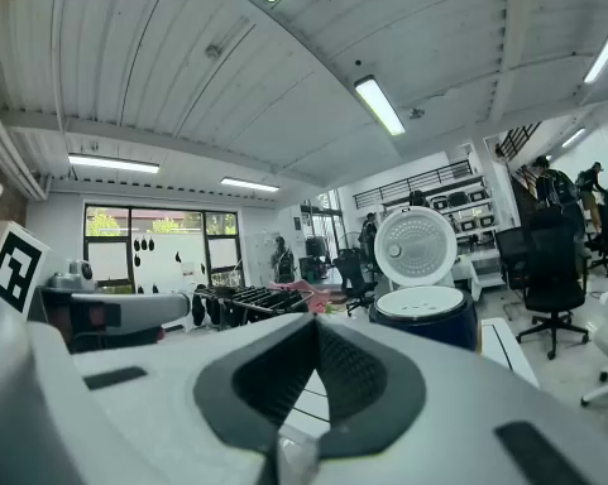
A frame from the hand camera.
Prompt: Length of the straight line joining point (353, 169) and the cooker seen at (426, 318)? Answer in m.
Response: 4.18 m or so.

Prompt: Taking depth into account, what's the distance between point (484, 305) and point (424, 238)? Answer in m.
Response: They're about 2.62 m apart.

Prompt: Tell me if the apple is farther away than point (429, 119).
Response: I can't spot any apple.

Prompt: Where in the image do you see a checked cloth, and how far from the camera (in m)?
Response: I don't see a checked cloth.

